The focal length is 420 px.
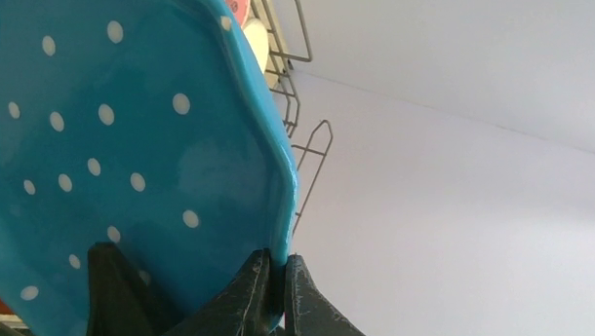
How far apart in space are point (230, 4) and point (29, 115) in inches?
13.42

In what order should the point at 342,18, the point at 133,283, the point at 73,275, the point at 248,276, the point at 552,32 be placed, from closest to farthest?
the point at 248,276, the point at 133,283, the point at 73,275, the point at 552,32, the point at 342,18

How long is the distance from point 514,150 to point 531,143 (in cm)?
4.1

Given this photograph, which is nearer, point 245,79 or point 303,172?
point 245,79

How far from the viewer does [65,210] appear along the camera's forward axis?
0.200m

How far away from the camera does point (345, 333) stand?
0.076 meters

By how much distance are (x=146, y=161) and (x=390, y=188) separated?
32.82 inches

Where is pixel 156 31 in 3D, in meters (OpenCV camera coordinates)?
(-0.050, -0.048, 0.151)

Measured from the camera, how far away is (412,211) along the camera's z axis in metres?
0.926

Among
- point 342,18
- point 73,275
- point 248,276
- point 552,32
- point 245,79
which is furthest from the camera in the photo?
point 342,18

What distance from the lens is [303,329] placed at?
0.078 meters

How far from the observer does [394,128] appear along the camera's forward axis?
101.4cm

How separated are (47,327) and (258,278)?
14.7 centimetres

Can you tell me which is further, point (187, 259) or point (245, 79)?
point (187, 259)

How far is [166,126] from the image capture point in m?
0.161

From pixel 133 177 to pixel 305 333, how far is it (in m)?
0.126

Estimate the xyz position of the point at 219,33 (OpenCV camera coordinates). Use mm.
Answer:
(-24, -42, 134)

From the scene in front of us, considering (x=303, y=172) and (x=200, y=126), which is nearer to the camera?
(x=200, y=126)

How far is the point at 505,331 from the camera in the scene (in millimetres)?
799

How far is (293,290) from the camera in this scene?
0.331 ft

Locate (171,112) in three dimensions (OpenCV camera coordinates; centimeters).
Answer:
(-4.7, -2.1, 15.9)

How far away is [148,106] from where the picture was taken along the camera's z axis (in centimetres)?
16.3

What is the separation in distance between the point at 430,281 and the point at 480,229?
0.515ft
